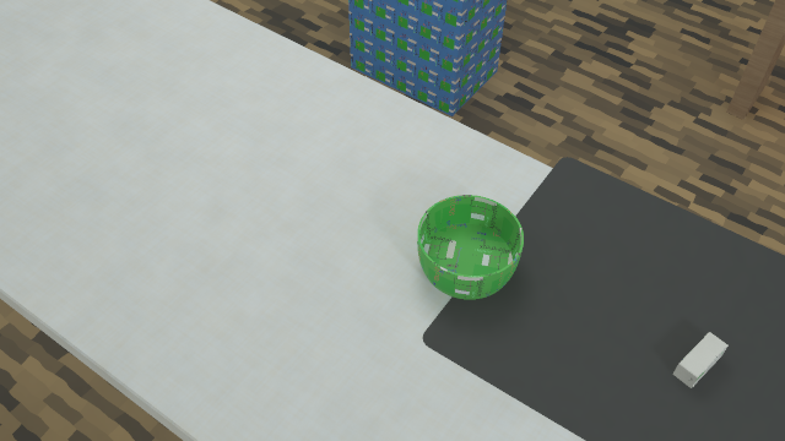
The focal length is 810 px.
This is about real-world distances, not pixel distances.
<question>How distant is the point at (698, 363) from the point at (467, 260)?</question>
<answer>~25.1 centimeters</answer>
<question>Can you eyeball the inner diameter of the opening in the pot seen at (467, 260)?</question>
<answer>~10.6 centimeters</answer>
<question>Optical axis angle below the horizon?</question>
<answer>~50 degrees</answer>
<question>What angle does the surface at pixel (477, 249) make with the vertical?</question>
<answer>~90 degrees</answer>
